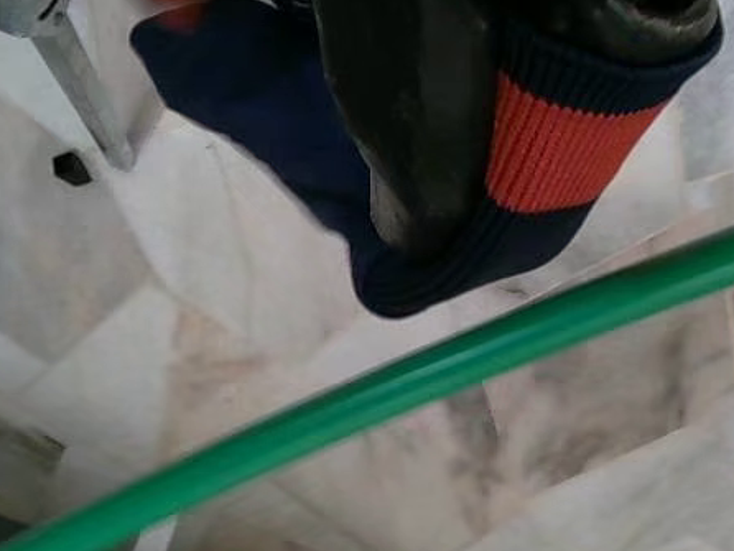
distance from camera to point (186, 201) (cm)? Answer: 75.2 cm
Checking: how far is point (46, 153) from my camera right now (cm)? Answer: 73.4 cm
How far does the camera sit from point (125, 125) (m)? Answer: 0.718 m
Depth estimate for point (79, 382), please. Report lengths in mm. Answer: 845 mm
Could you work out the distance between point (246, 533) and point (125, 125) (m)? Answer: 0.564 m
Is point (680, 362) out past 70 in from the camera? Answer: no
